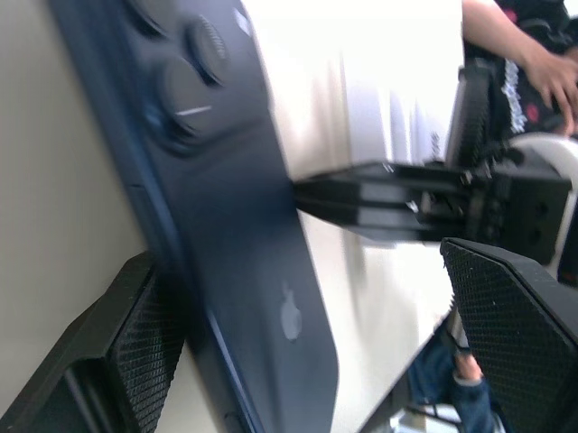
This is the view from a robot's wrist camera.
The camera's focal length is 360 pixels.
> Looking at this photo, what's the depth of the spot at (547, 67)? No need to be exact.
~795 mm
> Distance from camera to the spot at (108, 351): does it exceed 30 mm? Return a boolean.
True
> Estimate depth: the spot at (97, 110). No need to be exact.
~71 mm
